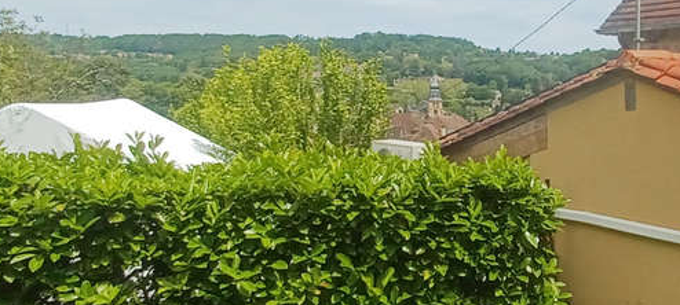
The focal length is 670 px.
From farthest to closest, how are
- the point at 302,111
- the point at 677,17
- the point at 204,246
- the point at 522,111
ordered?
the point at 302,111, the point at 677,17, the point at 522,111, the point at 204,246

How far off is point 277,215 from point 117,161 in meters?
1.37

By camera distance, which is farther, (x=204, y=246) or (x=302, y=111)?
(x=302, y=111)

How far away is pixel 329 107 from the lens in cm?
1179

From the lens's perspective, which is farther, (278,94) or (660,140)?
(278,94)

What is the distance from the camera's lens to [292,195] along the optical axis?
4945 millimetres

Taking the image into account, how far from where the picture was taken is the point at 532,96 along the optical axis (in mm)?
6916

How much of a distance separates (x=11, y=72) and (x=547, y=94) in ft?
91.5

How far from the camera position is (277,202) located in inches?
193

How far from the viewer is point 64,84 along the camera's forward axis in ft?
132

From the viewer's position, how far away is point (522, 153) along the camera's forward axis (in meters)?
7.04

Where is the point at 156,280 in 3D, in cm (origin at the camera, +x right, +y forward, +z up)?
(-115, 489, -85)

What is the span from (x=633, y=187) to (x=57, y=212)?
4.53m

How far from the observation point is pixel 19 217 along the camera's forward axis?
4666mm

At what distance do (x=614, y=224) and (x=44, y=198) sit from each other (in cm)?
455

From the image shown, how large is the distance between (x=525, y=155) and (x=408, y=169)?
227cm

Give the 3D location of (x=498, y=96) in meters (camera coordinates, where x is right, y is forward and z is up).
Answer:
(6.75, 27.19, 2.34)

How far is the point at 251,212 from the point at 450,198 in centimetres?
146

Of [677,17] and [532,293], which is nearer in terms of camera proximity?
[532,293]

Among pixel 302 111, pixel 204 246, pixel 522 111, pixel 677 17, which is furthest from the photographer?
pixel 302 111

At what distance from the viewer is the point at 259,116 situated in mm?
11937

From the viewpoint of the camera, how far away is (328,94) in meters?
11.8

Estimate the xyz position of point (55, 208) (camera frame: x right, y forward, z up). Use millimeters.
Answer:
(-1685, 4663, -331)
